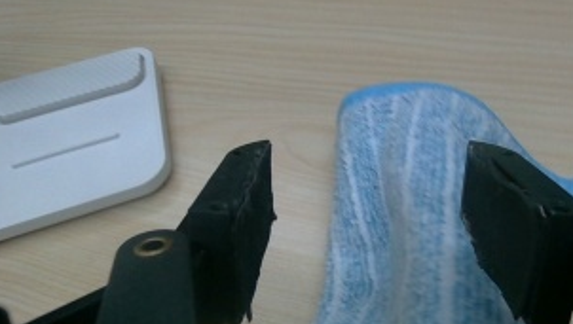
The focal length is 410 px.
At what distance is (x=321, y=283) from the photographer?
0.177 meters

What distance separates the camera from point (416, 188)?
14.2 cm

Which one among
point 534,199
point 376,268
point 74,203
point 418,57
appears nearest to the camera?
point 534,199

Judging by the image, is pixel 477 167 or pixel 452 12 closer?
pixel 477 167

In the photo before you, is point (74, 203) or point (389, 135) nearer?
point (389, 135)

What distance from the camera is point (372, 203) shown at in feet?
0.547

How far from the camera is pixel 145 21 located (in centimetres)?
34.9

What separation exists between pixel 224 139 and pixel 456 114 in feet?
0.435

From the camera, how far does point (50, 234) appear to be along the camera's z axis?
0.719 ft

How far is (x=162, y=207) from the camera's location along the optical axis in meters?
0.219

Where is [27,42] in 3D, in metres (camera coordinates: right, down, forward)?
(-0.209, -0.098, 0.353)

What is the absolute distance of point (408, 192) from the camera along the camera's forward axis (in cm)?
14.4

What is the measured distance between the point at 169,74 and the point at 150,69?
1.8 centimetres

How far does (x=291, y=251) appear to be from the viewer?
19.0 centimetres

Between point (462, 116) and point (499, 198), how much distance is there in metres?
0.095

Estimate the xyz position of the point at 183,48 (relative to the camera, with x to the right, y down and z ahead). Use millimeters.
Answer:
(-76, -85, 314)

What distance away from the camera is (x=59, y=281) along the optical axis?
0.658 ft

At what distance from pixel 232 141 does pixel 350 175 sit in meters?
0.090

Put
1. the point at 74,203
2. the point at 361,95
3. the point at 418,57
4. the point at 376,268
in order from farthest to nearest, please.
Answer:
the point at 418,57 > the point at 74,203 > the point at 361,95 > the point at 376,268

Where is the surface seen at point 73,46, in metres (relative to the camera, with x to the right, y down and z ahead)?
(-0.166, -0.091, 0.338)

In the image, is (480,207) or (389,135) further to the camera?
(389,135)

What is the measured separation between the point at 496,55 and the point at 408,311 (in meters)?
0.203

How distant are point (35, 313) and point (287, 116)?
0.501 ft
